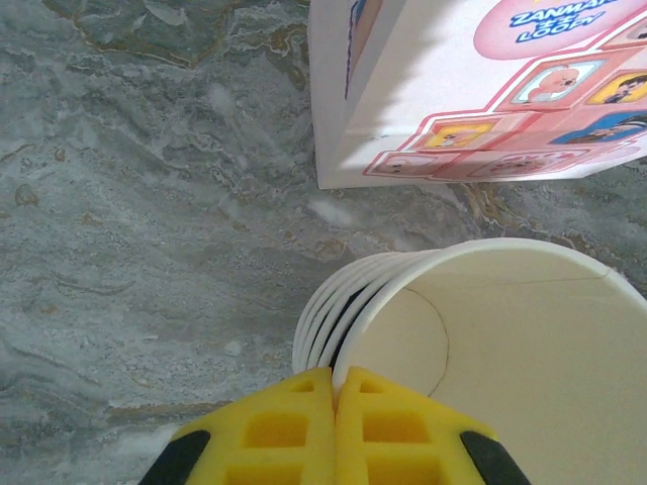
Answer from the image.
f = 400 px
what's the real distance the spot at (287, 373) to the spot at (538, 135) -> 20.8 cm
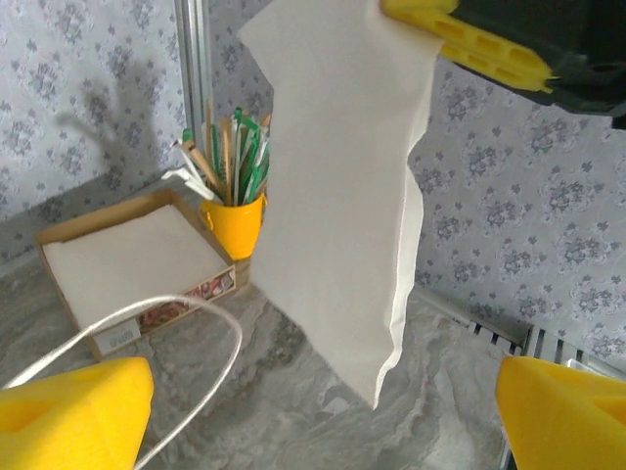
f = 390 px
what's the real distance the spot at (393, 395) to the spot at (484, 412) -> 12.6 cm
